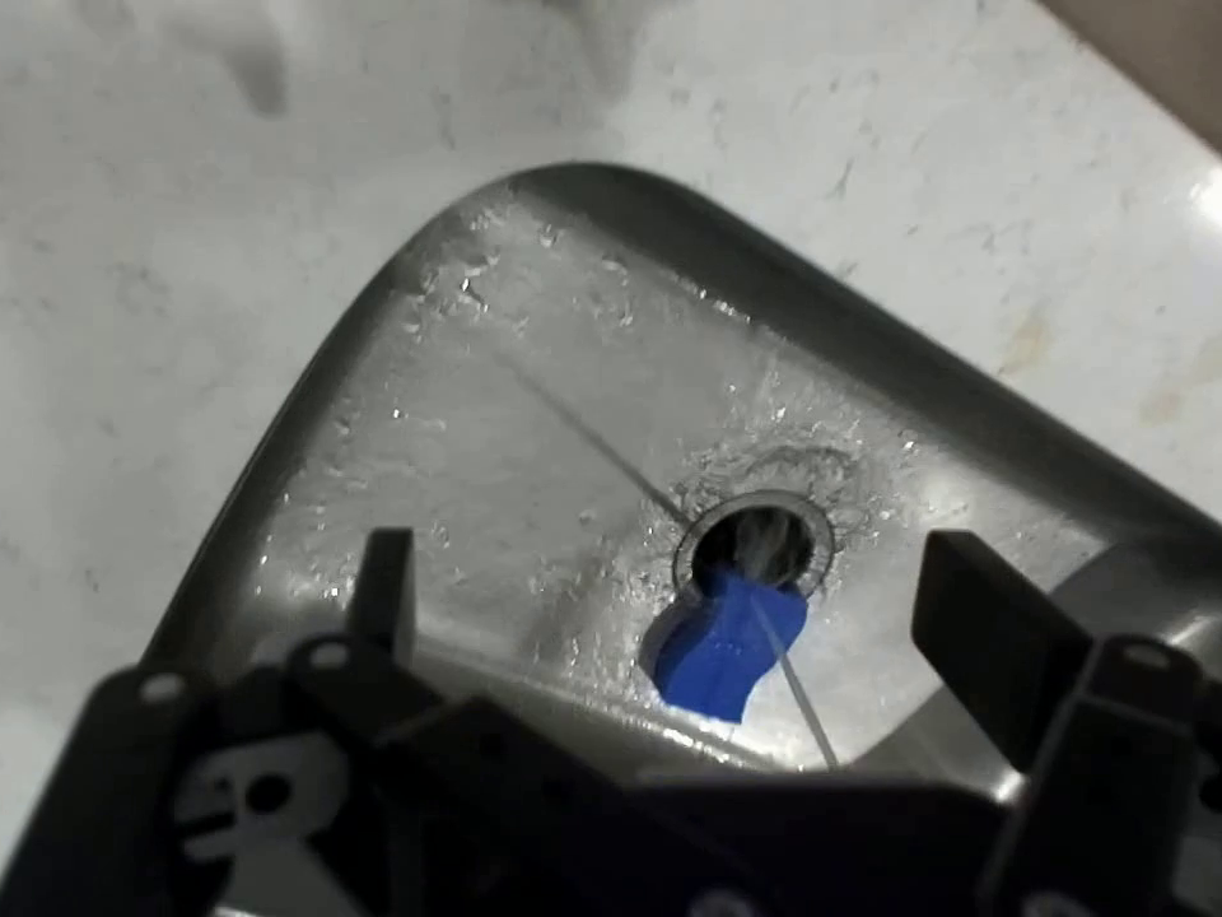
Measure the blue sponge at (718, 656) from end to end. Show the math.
Physical size ~ 11.1 cm
Opposite edges: (684, 707), (768, 586)
Apparent size = sqrt((768 - 684)**2 + (707 - 586)**2) = 147 px
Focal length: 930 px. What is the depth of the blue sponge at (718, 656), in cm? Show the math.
Distance = focal length * physical size / apparent size = 930 * 11.1 / 147 = 70.2 cm
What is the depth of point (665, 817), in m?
0.080
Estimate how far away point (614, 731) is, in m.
0.712
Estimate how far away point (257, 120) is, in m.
0.267
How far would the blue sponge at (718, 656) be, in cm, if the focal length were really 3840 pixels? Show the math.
Distance = focal length * physical size / apparent size = 3840 * 11.1 / 147 = 290.0 cm
